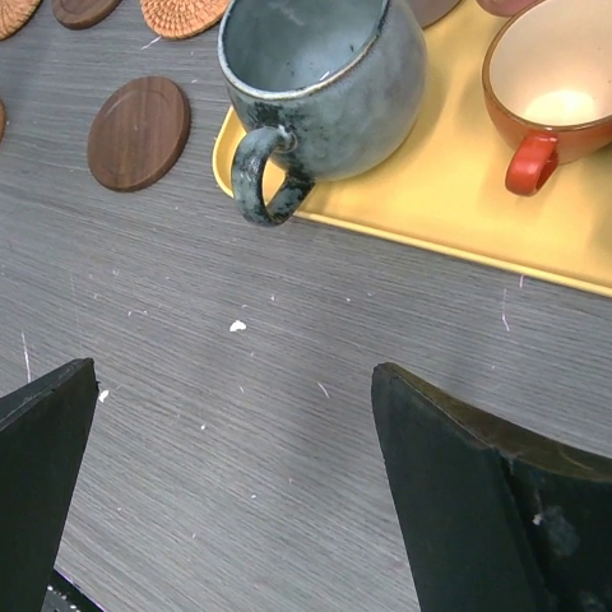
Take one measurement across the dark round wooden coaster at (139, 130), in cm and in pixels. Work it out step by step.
Actual size: about 8.8 cm
Edge pixels: (111, 189), (166, 79)
Size in the image = sqrt((166 - 111)^2 + (189 - 79)^2) = 123 px
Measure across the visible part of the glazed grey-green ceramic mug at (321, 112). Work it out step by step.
Actual size: about 8.7 cm
Edge pixels: (236, 112), (417, 112)
Size in the image = 417 - 236 = 181 px
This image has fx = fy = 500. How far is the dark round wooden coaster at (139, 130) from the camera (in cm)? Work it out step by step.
Distance = focal length * actual size / size in the image = 500 * 8.8 / 123 = 35.8 cm
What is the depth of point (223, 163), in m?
0.318
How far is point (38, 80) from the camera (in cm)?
43.8
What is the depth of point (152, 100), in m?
0.362
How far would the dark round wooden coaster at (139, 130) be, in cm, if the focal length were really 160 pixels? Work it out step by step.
Distance = focal length * actual size / size in the image = 160 * 8.8 / 123 = 11.4 cm
